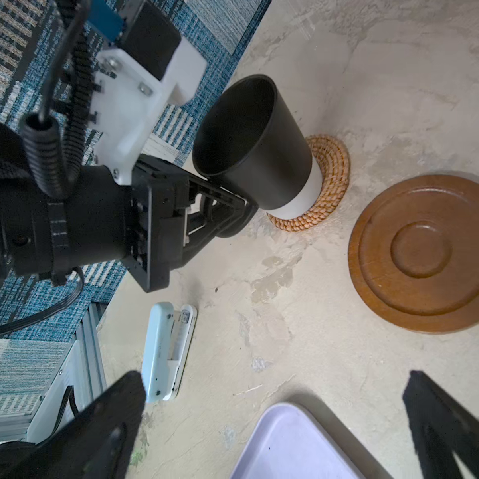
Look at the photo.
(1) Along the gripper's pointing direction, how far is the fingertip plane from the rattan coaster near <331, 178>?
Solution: 202 mm more.
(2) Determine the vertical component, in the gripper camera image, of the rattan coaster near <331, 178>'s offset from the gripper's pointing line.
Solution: Offset is 14 mm up.
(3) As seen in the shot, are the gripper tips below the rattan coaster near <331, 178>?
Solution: Yes.
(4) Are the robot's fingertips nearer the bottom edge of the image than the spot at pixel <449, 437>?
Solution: No.
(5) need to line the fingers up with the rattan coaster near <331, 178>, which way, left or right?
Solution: Right for the rattan coaster near <331, 178>.
